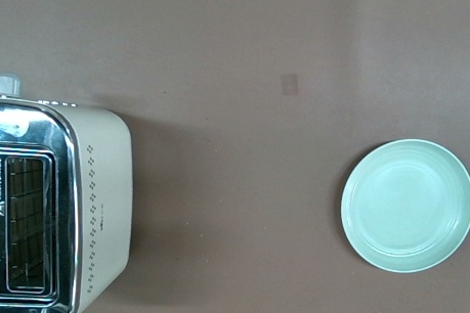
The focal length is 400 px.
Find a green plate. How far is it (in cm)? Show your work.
Pixel: (409, 193)
Edge pixels: (400, 271), (416, 139)
Apparent span = sqrt((416 - 400)**2 + (271 - 139)**2) = 133 px
Actual span ~ 19.8 cm
Depth = focal length * actual span / apparent span = 400 * 19.8 / 133 = 59.5 cm
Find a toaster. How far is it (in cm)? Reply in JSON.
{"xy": [45, 234], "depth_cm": 39.8}
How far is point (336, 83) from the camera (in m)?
0.572
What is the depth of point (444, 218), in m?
0.595
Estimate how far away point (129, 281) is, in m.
0.594
